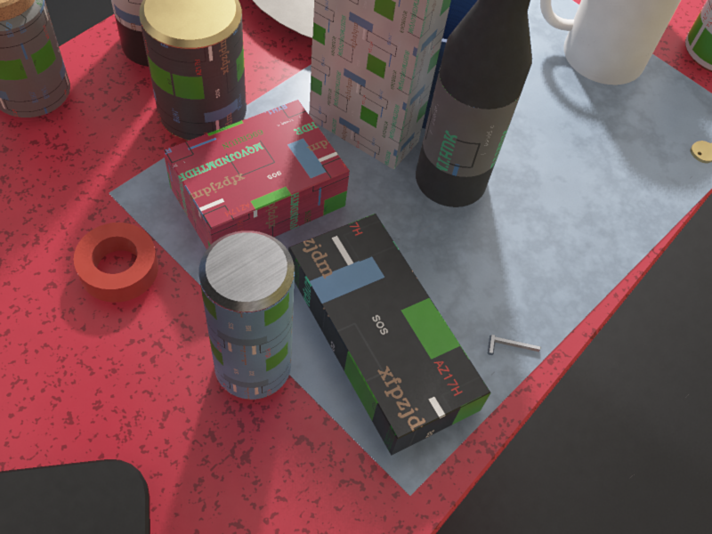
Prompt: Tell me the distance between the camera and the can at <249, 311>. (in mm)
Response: 429 mm

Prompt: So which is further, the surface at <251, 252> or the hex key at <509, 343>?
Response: the hex key at <509, 343>

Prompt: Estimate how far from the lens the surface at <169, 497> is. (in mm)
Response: 502 mm

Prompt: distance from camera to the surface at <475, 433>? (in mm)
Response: 542 mm

